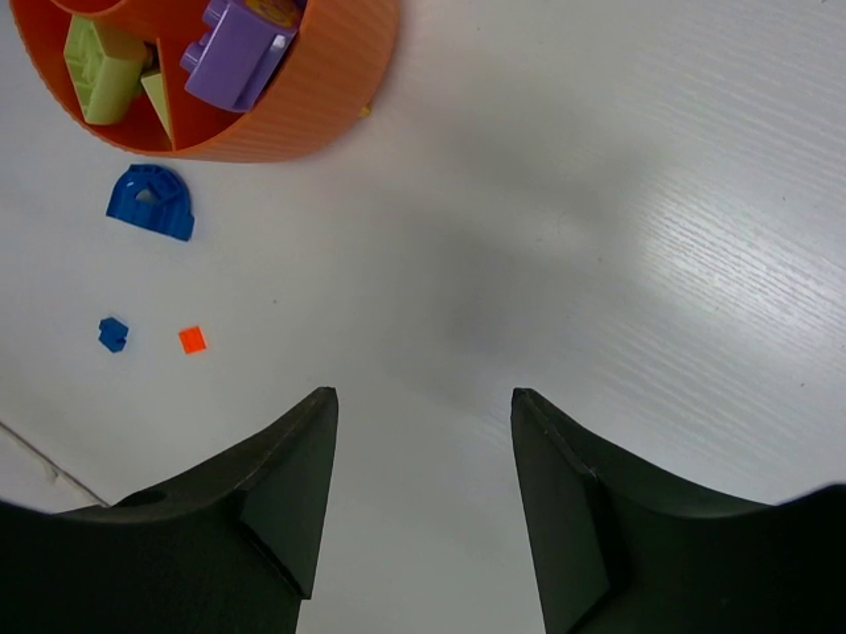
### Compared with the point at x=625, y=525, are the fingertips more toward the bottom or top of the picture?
Top.

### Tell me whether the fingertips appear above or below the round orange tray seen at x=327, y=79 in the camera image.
Below.

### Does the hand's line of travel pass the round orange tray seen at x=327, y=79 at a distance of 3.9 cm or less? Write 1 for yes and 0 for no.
0

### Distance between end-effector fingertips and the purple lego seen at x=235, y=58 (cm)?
12.1 cm.

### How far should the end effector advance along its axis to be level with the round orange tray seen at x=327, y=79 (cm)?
12.6 cm.

